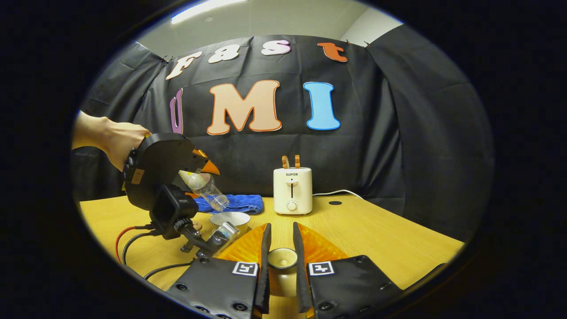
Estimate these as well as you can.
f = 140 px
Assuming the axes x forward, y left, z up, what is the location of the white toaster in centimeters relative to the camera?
(43.6, -2.6, -5.6)
